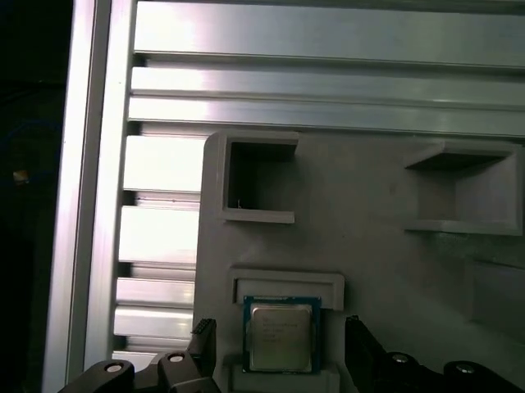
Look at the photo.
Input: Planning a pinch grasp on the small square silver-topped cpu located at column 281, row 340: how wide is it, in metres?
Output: 0.030 metres
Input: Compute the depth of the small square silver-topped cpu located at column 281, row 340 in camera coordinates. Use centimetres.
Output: 15.5 centimetres
